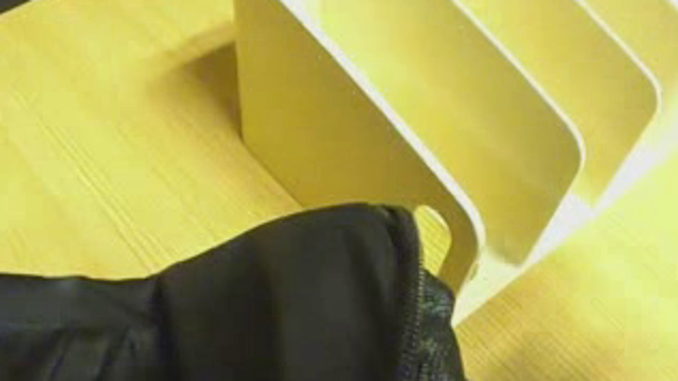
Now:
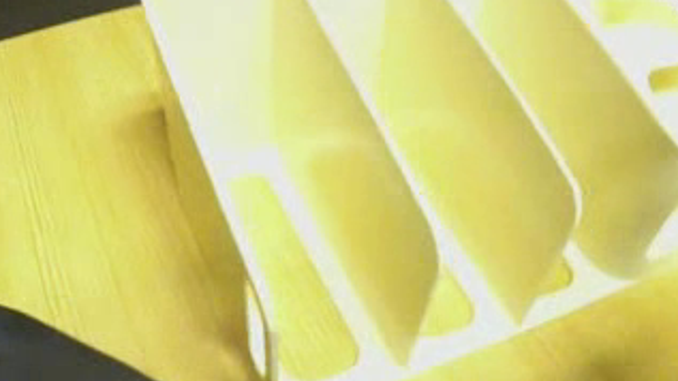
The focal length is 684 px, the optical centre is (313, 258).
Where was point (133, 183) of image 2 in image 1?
[189, 139]
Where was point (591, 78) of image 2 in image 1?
out of view
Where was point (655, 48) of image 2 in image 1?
out of view
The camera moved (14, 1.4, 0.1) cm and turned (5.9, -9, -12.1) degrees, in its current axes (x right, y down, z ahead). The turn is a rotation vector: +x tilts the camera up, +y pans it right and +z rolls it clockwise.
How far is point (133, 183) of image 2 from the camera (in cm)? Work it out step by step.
In image 1: (189, 139)
Lens distortion: too large to triangulate
Depth by eye ≈ 47.6 cm
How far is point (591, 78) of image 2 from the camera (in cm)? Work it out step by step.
In image 1: out of view, so can't triangulate
Depth by eye ≈ 38.1 cm
